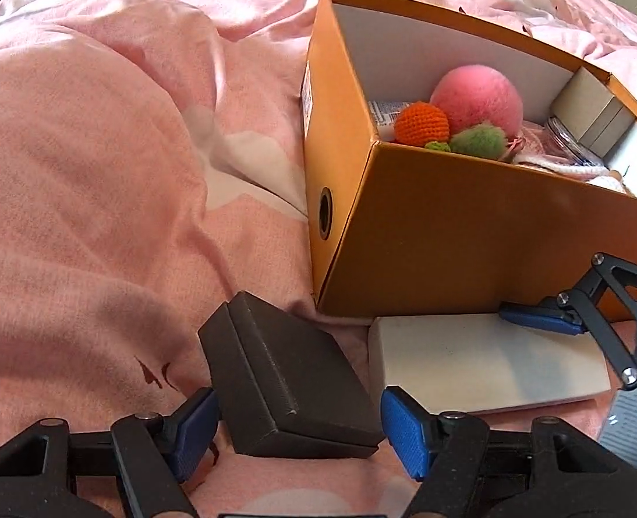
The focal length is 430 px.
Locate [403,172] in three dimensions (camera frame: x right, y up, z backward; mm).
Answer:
(33, 34, -163)

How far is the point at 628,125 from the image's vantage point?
0.316 metres

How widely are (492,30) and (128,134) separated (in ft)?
0.979

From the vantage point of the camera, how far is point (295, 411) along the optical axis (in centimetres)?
15.1

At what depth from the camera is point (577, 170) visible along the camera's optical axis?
26.9cm

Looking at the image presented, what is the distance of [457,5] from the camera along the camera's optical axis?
491 mm

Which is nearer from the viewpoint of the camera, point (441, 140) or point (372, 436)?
point (372, 436)

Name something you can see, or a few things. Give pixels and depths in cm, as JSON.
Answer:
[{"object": "orange box", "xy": [474, 236], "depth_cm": 19.4}, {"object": "orange knitted ball", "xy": [422, 122], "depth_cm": 30.2}, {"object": "dark box", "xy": [288, 387], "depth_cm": 15.9}, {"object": "pink ball", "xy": [477, 98], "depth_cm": 29.9}, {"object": "pink quilt", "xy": [26, 183], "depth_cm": 13.3}]

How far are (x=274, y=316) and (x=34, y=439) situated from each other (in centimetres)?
13.2

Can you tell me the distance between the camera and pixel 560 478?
0.203ft

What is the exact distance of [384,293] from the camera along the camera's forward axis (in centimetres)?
22.6

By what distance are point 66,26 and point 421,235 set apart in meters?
0.319

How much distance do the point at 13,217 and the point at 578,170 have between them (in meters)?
0.329

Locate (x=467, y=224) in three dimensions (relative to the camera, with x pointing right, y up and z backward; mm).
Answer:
(67, 16, -188)

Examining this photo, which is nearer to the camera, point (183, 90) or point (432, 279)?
point (432, 279)

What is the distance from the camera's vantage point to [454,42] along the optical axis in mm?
322

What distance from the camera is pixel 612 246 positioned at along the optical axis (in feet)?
0.677
